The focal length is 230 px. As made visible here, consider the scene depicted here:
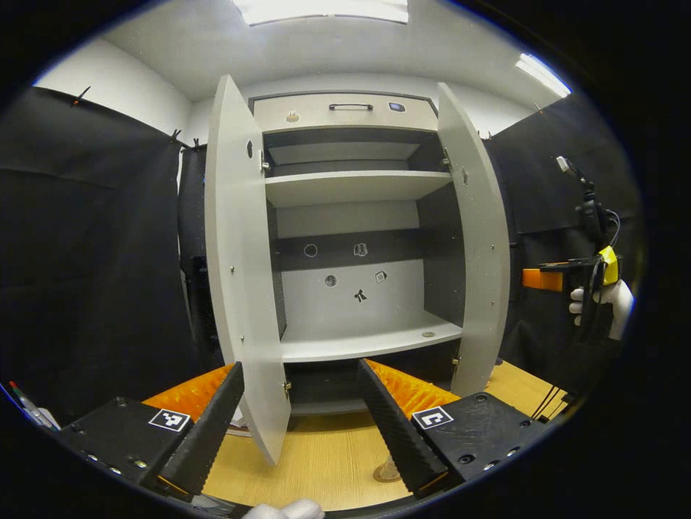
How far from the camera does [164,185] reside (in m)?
0.765

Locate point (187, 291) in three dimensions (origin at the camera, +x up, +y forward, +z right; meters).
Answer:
(-0.180, 0.918, -0.762)

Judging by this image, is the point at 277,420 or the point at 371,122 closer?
the point at 277,420

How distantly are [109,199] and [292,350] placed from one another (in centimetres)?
86.4

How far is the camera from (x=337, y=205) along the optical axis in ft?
2.319

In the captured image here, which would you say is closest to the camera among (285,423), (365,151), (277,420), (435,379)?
(277,420)

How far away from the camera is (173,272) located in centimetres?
83.3

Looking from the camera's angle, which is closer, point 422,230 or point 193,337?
point 422,230

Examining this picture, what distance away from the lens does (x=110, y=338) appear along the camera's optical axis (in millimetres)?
433

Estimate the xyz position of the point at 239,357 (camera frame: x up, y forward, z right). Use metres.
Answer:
(-0.124, 0.213, -0.113)

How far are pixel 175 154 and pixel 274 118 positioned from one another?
79.2cm

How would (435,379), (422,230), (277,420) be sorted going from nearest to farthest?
1. (277,420)
2. (435,379)
3. (422,230)

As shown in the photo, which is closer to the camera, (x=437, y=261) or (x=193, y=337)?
(x=437, y=261)

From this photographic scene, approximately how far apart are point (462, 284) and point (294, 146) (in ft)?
1.934

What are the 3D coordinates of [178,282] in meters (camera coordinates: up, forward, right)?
(-0.121, 0.859, -0.771)

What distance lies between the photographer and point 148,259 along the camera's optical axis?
2.237 feet

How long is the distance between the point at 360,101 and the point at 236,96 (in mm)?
349

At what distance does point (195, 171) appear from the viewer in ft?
2.990

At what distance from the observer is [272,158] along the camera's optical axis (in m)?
0.588

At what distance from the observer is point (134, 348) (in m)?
0.534

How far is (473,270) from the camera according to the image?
1.515 ft

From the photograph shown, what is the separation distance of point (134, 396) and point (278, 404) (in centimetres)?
74.1

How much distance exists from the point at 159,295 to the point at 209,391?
957mm
